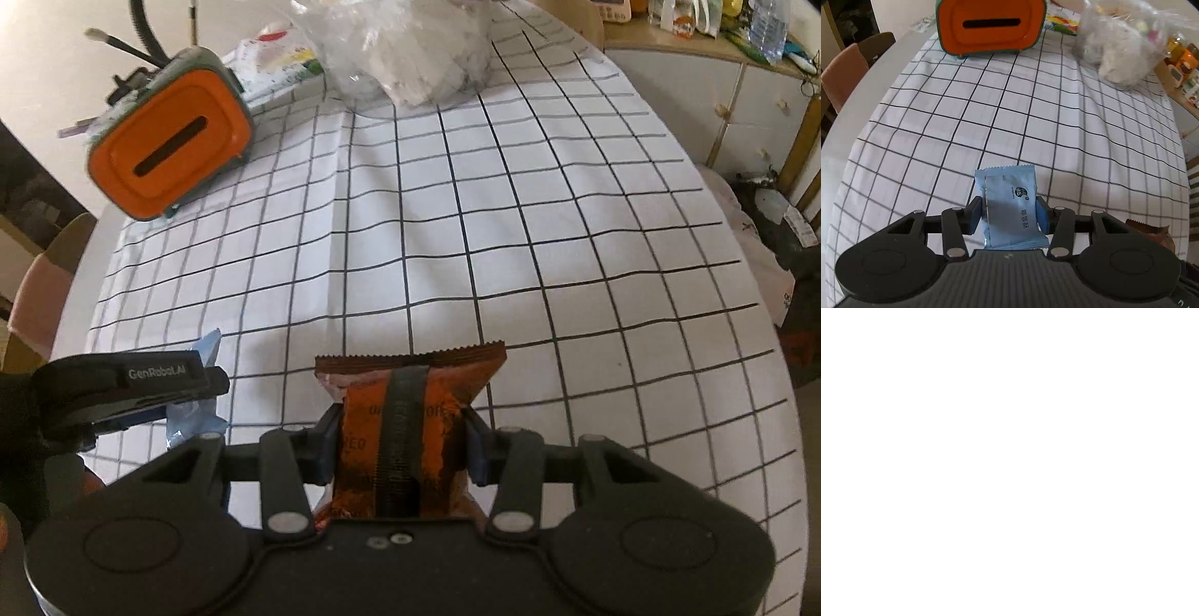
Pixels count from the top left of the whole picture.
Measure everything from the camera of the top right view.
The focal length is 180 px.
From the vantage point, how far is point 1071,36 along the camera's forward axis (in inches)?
15.19

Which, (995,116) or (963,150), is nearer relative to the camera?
(963,150)

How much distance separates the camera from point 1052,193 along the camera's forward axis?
221 mm

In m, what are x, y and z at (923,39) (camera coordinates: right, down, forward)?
(-0.209, -0.291, 0.328)

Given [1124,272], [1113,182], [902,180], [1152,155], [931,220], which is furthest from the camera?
[1152,155]

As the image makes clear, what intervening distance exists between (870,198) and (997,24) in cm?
33.9

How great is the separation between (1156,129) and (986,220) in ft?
1.359

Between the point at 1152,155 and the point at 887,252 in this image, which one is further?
the point at 1152,155

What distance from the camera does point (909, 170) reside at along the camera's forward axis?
0.692 ft

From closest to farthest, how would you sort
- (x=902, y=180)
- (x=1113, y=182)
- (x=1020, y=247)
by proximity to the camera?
(x=1020, y=247), (x=902, y=180), (x=1113, y=182)

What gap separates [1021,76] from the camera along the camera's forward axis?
0.297 metres

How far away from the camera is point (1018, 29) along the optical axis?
0.853ft

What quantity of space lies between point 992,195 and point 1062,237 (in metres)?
0.077

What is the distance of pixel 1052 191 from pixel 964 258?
179 mm

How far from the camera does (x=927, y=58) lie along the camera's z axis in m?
0.295

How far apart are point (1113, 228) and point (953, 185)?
18.4 cm

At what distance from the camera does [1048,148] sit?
0.805 ft

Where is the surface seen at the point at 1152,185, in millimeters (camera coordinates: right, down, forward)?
(265, 52, 241)

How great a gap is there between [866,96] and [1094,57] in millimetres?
479

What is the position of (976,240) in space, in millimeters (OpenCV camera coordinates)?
(-37, 96, 188)

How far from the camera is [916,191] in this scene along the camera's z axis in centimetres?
20.2

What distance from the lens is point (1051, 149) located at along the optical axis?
245 millimetres
